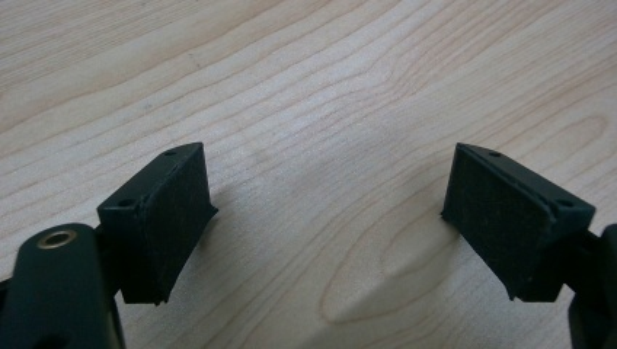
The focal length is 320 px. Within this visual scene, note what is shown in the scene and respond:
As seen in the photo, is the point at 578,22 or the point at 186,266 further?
the point at 578,22

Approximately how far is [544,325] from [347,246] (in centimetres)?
5.8

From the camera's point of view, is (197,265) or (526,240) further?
(197,265)

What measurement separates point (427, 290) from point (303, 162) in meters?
0.054

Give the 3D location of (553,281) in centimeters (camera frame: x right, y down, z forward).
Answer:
(5.2, 2.3, 6.5)

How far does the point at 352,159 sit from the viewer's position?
0.107 meters

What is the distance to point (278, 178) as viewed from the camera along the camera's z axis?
0.104 meters

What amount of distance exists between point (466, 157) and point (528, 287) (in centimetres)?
3.3

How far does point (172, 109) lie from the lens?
0.115 m

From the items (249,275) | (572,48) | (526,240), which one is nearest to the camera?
(526,240)

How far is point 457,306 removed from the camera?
89 millimetres

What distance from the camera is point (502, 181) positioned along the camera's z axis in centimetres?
7.1

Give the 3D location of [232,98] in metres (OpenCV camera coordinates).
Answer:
(-0.028, -0.028, 0.117)

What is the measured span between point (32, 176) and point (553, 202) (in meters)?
0.145

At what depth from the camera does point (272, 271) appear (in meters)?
0.092

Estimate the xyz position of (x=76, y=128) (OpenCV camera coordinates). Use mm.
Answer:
(-82, -16, 111)

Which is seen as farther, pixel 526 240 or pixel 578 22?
pixel 578 22

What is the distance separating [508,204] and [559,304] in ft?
0.150

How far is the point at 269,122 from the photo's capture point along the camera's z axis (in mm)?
113

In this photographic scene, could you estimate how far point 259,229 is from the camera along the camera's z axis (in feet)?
0.318

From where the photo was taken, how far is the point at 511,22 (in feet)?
0.446

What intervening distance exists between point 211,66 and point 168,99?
2.2 cm

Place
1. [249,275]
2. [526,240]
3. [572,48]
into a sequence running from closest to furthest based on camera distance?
[526,240] < [249,275] < [572,48]
